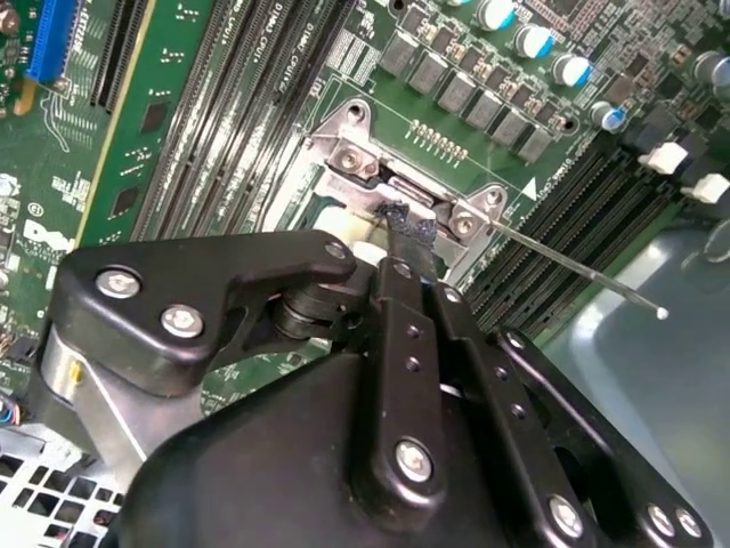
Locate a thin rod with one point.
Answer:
(578,270)

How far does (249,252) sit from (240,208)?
0.069 metres

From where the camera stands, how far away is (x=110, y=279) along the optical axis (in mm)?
70

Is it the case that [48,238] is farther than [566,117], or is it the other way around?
[48,238]

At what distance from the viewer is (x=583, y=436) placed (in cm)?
9.8

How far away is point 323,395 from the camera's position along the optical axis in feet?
0.246

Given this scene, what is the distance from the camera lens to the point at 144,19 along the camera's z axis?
0.338 feet

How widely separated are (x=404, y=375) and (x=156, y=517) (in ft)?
0.142

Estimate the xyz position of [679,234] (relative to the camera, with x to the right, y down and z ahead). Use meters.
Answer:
(0.115, -0.013, 0.162)

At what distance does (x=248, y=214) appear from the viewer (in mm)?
160

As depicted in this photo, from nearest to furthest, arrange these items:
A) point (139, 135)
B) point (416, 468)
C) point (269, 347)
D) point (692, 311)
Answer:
point (416, 468), point (269, 347), point (139, 135), point (692, 311)

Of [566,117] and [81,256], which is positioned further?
[566,117]

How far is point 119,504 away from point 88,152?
20.6 centimetres

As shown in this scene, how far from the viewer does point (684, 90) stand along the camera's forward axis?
140 millimetres

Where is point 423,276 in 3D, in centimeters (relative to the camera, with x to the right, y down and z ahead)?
(1.8, 0.1, 13.3)

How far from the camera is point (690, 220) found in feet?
0.522

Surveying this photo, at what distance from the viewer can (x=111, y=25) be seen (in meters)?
0.123
